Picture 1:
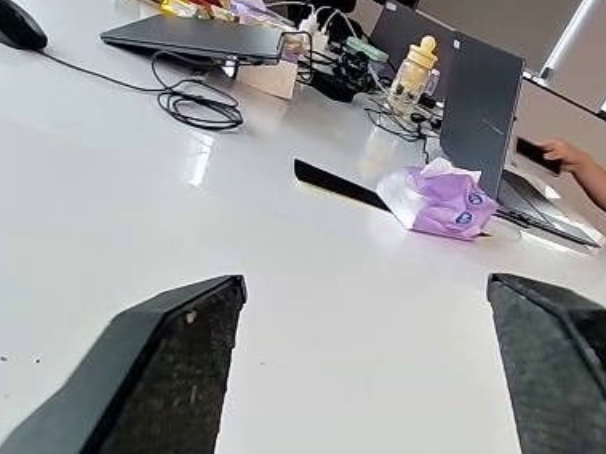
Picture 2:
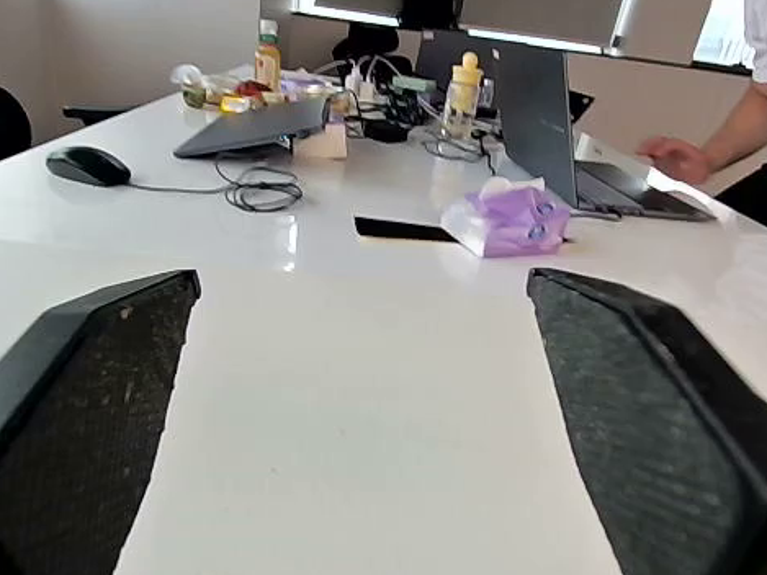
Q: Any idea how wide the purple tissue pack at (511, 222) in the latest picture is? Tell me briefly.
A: About 94 mm across.
